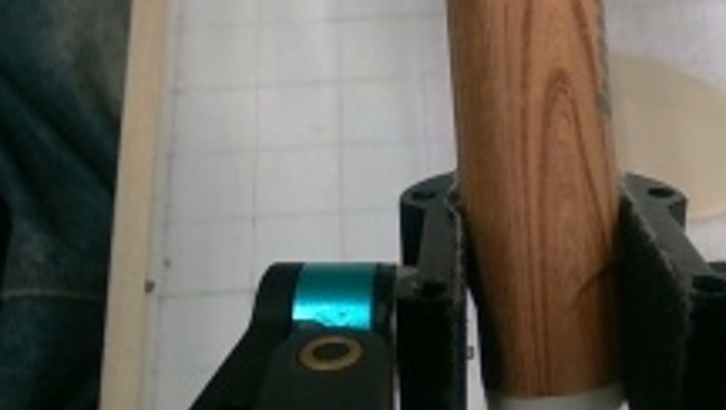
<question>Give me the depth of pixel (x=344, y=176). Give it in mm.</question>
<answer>About 200 mm</answer>
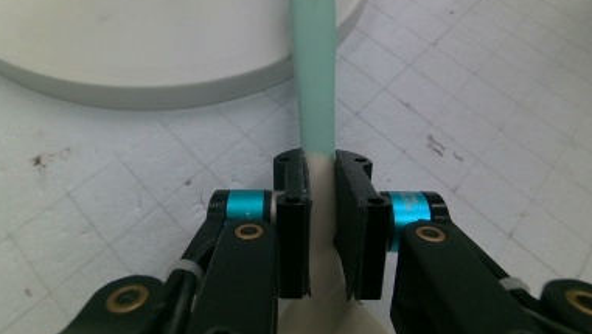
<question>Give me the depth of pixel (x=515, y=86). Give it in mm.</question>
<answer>About 154 mm</answer>
